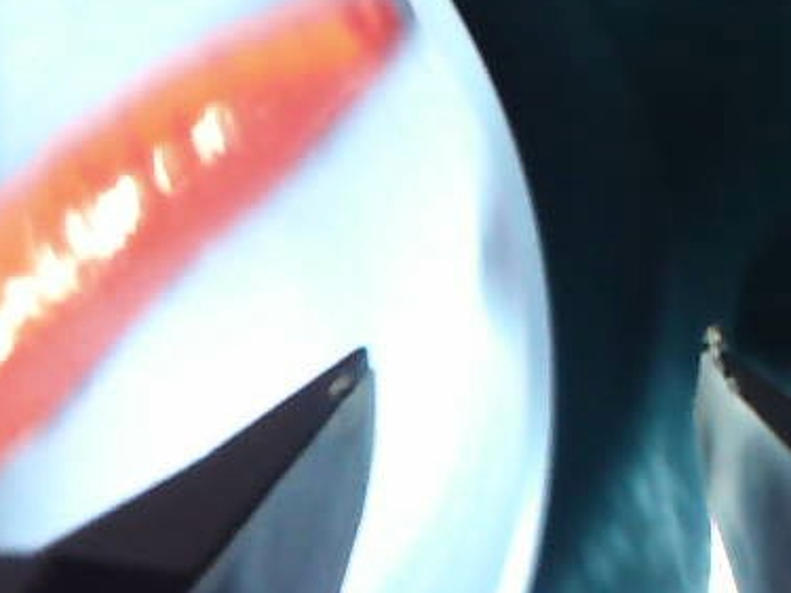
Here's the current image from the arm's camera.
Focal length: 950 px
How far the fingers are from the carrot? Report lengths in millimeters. about 87 mm
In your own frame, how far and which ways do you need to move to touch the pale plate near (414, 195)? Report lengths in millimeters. left: 21 mm; up: 14 mm; forward: 43 mm
